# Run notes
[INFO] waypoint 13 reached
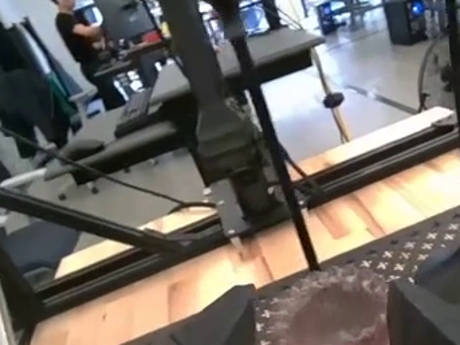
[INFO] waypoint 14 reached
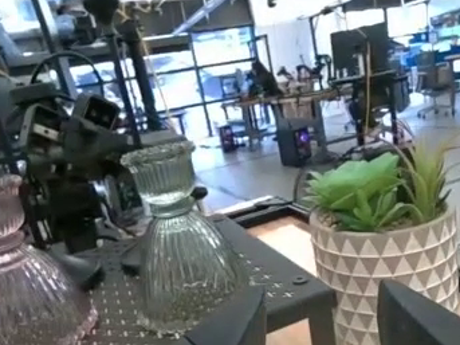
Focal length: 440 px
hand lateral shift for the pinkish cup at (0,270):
15.9 cm left
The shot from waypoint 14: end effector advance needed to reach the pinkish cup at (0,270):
10.7 cm
